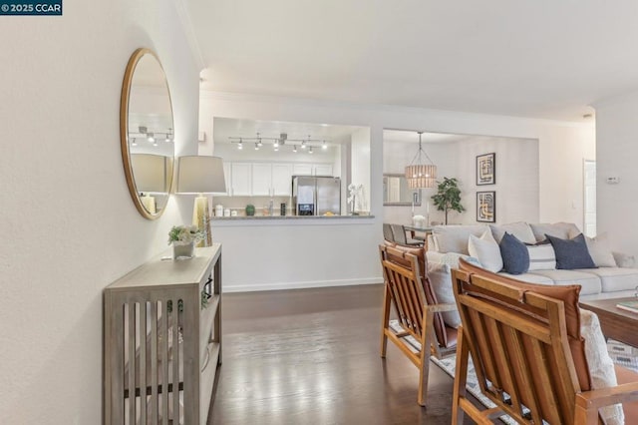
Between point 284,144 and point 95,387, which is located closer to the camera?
point 95,387

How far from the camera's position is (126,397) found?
49.0 inches

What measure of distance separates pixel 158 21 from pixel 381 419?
107 inches

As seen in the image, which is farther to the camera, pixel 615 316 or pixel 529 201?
pixel 529 201

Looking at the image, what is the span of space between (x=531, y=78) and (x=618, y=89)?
1494mm

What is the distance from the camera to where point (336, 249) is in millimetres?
4715

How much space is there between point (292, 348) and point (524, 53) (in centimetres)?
365

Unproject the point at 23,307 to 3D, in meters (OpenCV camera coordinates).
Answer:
(-0.71, 0.23, 0.76)

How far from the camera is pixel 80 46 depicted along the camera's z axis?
3.32 feet

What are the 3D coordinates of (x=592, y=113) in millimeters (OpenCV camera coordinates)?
(4517, -1637, 5203)

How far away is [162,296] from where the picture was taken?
1205 mm

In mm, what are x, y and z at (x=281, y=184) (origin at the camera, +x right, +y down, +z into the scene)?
(-867, -659, 7312)

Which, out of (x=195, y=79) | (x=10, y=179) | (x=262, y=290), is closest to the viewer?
(x=10, y=179)

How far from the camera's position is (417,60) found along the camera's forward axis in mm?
3377

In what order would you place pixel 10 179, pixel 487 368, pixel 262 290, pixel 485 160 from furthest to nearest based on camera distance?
pixel 485 160
pixel 262 290
pixel 487 368
pixel 10 179

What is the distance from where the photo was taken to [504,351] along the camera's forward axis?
1.29 m

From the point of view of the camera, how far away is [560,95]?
14.5ft

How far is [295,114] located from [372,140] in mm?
1245

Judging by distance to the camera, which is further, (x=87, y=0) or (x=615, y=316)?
(x=615, y=316)

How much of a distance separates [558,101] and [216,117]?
498cm

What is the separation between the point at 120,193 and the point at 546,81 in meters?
4.77

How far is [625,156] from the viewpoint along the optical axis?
14.6 ft

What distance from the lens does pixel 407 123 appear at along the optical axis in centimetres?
506
